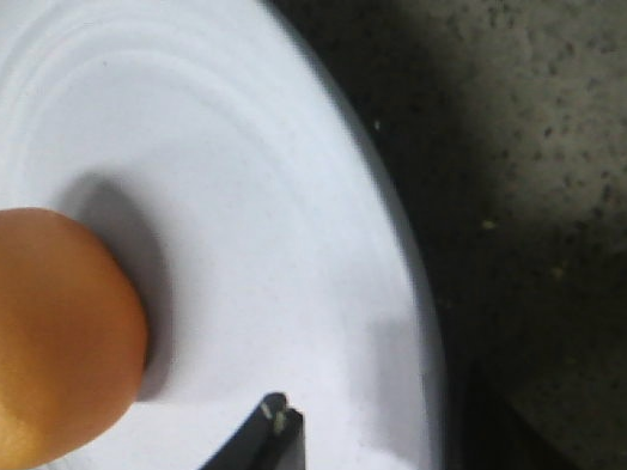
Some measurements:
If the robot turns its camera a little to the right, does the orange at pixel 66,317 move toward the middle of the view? No.
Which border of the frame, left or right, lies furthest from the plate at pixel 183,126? Right.
